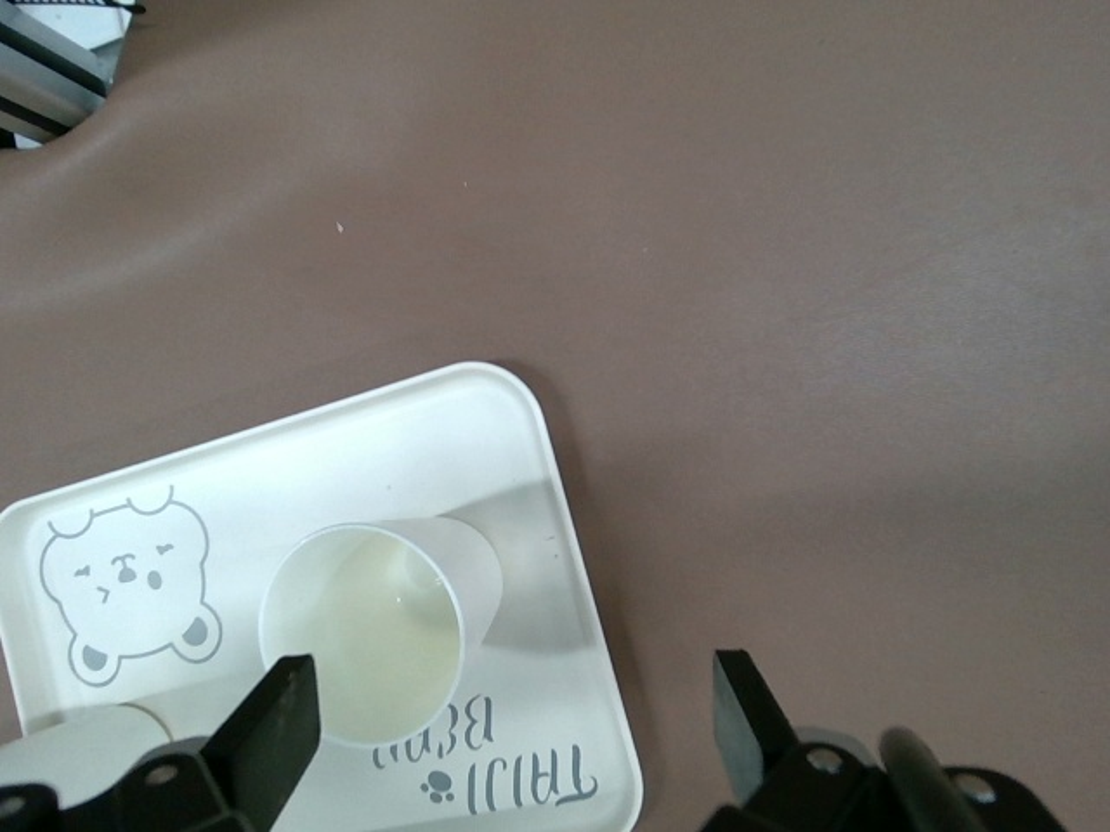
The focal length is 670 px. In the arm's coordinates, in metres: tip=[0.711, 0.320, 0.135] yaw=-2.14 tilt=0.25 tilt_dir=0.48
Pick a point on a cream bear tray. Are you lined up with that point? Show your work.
Cream bear tray: at (170, 545)
Going straight down, the gripper lands at: (599, 556)
Error right in the image ≈ -0.219 m
Error up in the image ≈ -0.001 m
Image right, in the arm's axes = (cos(yaw), sin(yaw)) = (cos(-2.14), sin(-2.14)) = (-0.539, -0.842)
Image up, in the arm's axes = (-sin(yaw), cos(yaw)) = (0.842, -0.539)
Move = error right × image right + error up × image up = -0.219 × (-0.539, -0.842) + (-0.001) × (0.842, -0.539) = (0.117, 0.185) m
New position = tip + move = (0.711, 0.320) + (0.117, 0.185) = (0.828, 0.505) m
Length of the move = √(0.117² + 0.185²) = 0.219 m
Lined up (within 0.02 m)? 0.219 ≥ 0.02, so no
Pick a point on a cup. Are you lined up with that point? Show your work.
Cup: at (391, 602)
Going straight down, the gripper lands at: (599, 556)
Error right in the image ≈ -0.099 m
Error up in the image ≈ -0.024 m
Image right, in the arm's axes = (cos(yaw), sin(yaw)) = (cos(-2.14), sin(-2.14)) = (-0.539, -0.842)
Image up, in the arm's axes = (-sin(yaw), cos(yaw)) = (0.842, -0.539)
Move = error right × image right + error up × image up = -0.099 × (-0.539, -0.842) + (-0.024) × (0.842, -0.539) = (0.033, 0.096) m
New position = tip + move = (0.711, 0.320) + (0.033, 0.096) = (0.744, 0.416) m
Length of the move = √(0.033² + 0.096²) = 0.102 m
Lined up (within 0.02 m)? 0.102 ≥ 0.02, so no
